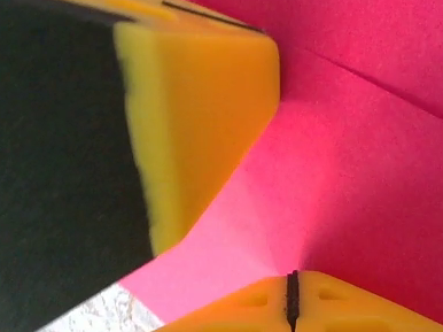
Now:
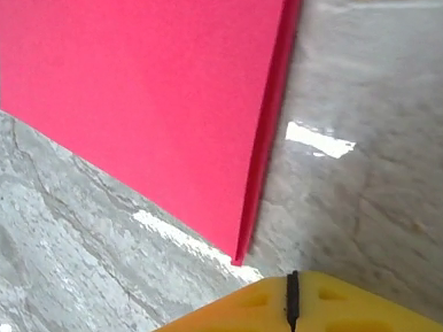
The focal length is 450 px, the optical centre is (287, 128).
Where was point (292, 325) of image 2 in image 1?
on the gripper
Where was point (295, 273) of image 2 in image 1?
on the gripper
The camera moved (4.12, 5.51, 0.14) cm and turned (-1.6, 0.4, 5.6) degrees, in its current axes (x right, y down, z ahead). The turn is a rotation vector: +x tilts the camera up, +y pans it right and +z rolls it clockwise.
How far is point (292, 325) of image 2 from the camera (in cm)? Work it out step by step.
In image 1: it moves with the camera, so can't triangulate
Estimated depth ≈ 6.9 cm
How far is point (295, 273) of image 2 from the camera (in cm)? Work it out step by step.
In image 1: it moves with the camera, so can't triangulate
Estimated depth ≈ 9.0 cm
